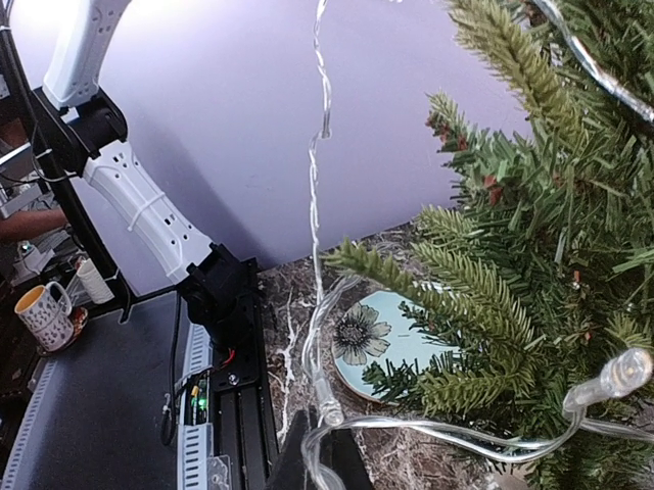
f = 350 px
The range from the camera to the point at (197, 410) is 40.7 cm.
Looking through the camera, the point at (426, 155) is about 66.9 cm away.
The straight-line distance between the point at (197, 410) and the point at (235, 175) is 40.1 cm.
